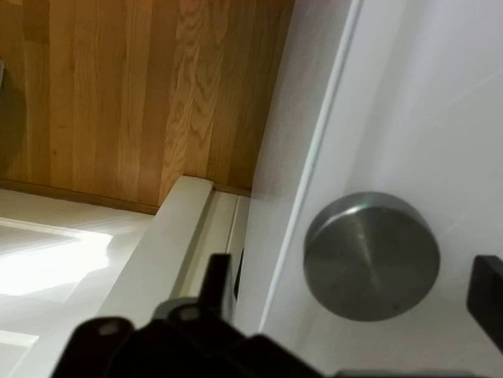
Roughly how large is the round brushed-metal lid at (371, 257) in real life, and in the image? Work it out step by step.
Actual size ≈ 4.5 cm
Opposite edges: (303, 257), (440, 257)
Size in the image = 440 - 303 = 137 px
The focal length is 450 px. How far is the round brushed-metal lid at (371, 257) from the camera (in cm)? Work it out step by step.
Depth = focal length · actual size / size in the image = 450 · 4.5 / 137 = 14.8 cm
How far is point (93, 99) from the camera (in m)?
1.095
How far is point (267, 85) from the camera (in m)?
1.071
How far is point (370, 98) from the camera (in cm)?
14.2
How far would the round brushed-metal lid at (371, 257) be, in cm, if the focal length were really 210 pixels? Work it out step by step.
Depth = focal length · actual size / size in the image = 210 · 4.5 / 137 = 6.9 cm
